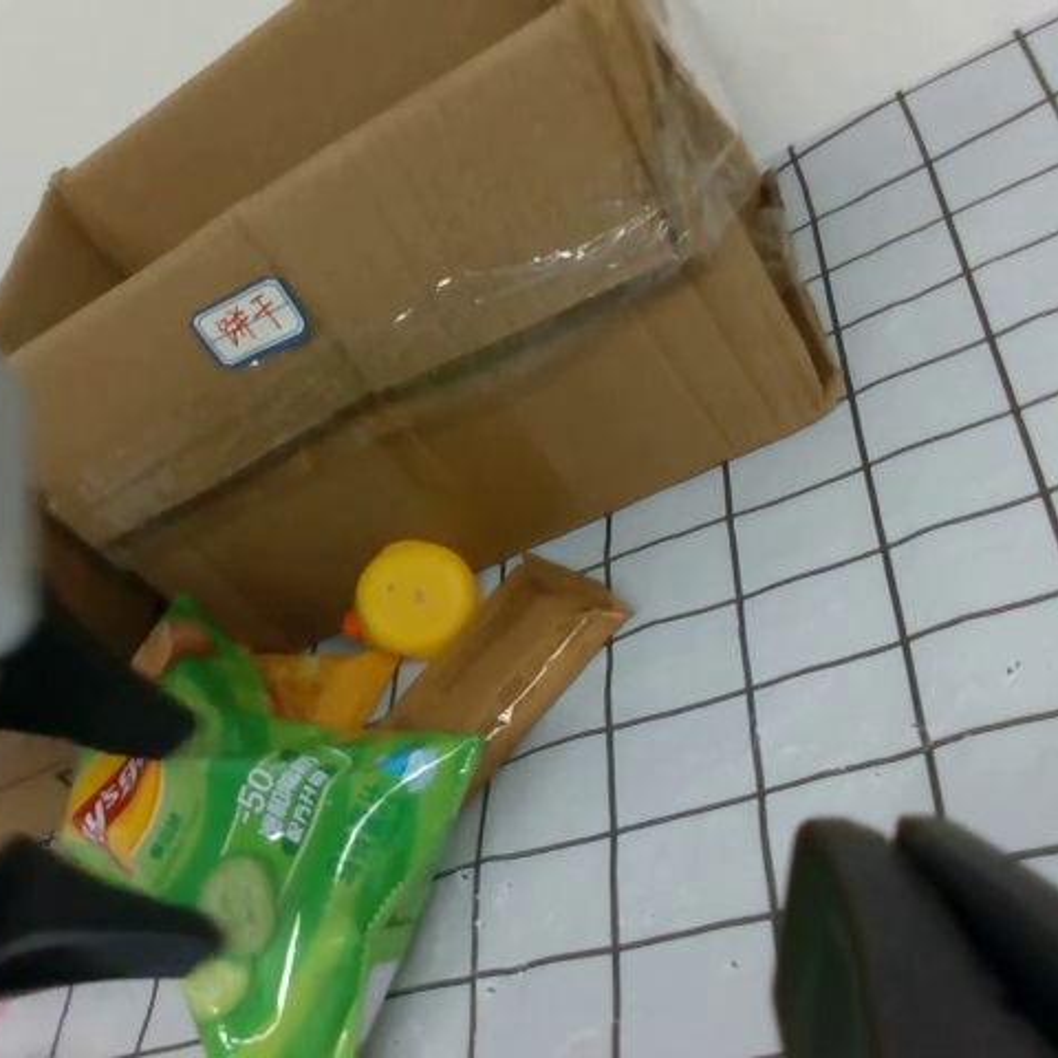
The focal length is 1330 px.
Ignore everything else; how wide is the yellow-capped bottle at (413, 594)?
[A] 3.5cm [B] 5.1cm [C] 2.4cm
[B]
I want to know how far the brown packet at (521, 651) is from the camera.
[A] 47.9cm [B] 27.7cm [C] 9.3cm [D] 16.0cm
[A]
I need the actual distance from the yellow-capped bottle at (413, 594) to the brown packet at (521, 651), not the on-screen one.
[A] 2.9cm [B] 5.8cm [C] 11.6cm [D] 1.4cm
[B]
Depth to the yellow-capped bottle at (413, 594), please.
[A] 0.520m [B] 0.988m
[A]
